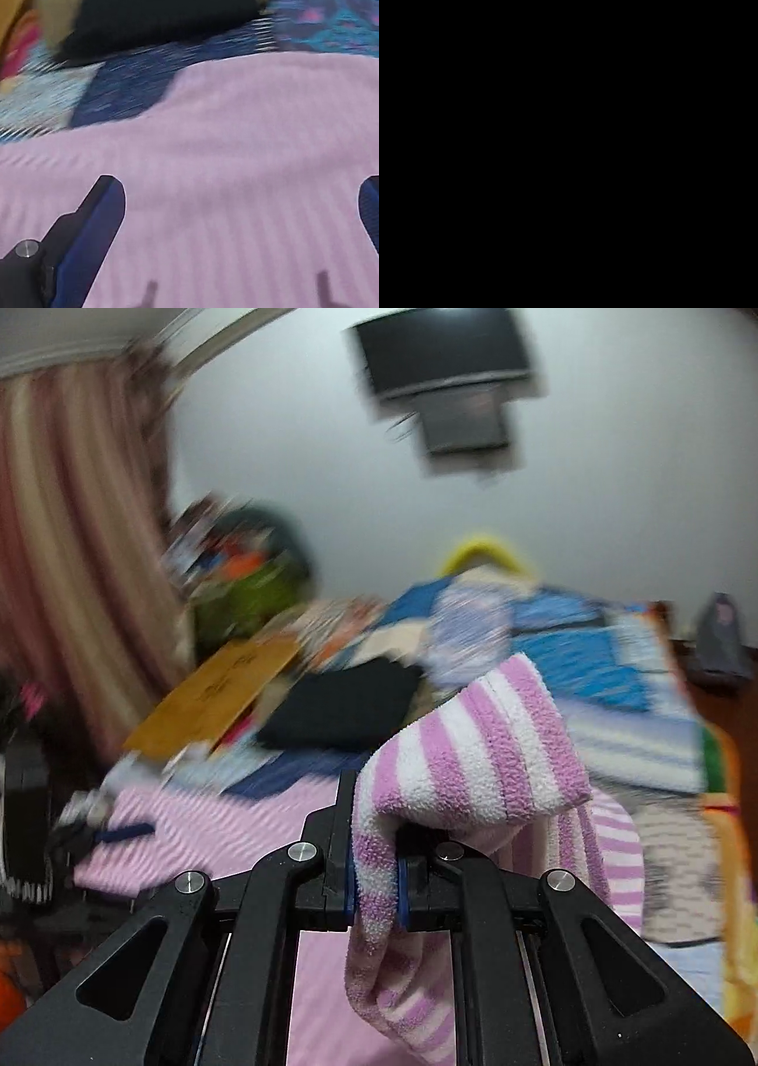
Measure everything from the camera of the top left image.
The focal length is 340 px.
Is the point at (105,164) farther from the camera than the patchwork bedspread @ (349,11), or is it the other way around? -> patchwork bedspread @ (349,11)
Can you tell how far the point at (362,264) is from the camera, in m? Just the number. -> 0.17
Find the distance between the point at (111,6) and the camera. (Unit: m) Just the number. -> 0.38
